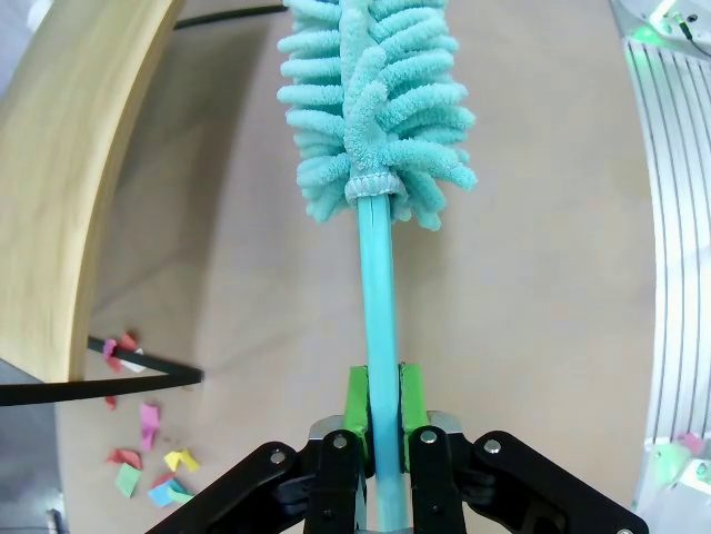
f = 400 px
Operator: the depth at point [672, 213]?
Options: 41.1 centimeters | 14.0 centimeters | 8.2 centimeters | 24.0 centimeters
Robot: 41.1 centimeters
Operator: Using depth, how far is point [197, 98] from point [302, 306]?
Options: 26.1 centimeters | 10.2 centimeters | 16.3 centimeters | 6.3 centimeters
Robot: 26.1 centimeters
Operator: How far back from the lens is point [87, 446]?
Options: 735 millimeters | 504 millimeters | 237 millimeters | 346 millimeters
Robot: 346 millimeters
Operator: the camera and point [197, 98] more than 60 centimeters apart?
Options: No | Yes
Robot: No
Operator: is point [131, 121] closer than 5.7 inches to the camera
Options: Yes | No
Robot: No
